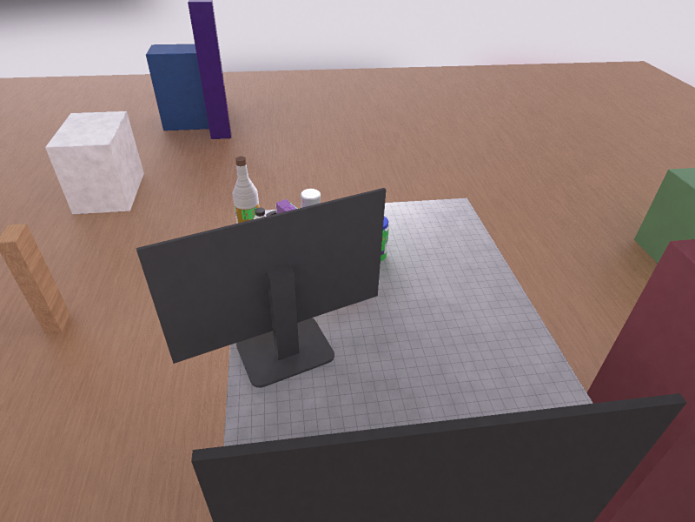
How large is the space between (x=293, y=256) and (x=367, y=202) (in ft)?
0.67

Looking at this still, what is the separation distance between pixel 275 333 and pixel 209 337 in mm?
151

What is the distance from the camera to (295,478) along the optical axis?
861mm

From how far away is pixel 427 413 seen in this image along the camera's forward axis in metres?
1.12

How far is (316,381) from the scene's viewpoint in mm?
1180

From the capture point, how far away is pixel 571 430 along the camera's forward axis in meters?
0.89

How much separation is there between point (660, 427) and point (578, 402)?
22.4cm

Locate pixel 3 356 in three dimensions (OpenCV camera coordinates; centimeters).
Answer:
(-162.7, 45.0, 229.9)

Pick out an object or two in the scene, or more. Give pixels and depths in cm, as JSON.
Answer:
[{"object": "monitor", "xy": [268, 284], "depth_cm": 107.7}]

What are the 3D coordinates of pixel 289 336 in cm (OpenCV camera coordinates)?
(-14.0, 18.3, 117.9)

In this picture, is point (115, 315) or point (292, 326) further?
point (115, 315)

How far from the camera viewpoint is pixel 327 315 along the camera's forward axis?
135.3 cm

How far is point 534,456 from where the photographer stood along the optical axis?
0.93 m

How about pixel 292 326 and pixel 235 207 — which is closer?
pixel 292 326

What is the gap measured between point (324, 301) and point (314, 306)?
0.03 metres

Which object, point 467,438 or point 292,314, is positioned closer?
point 467,438

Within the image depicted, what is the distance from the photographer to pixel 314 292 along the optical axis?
1168 millimetres

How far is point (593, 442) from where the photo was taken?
0.93 metres
